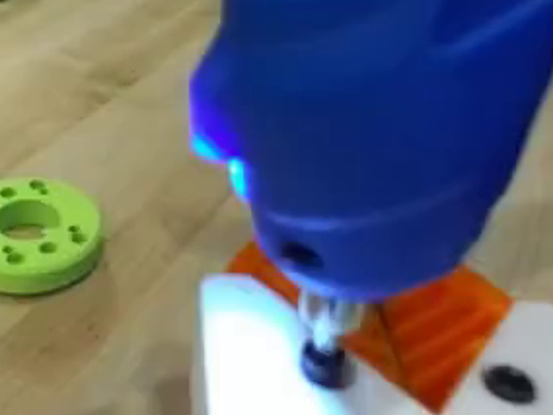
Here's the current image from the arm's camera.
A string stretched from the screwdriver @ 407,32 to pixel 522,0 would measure 1.7 cm.
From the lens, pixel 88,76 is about 58.7 cm away.
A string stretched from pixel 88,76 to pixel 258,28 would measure 50.8 cm.
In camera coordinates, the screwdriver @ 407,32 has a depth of 10.3 cm.
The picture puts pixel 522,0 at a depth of 10.7 cm.
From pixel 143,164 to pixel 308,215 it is 38.6 cm.
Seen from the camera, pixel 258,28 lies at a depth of 11.1 cm.
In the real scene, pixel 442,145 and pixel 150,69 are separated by 53.1 cm, point to point.
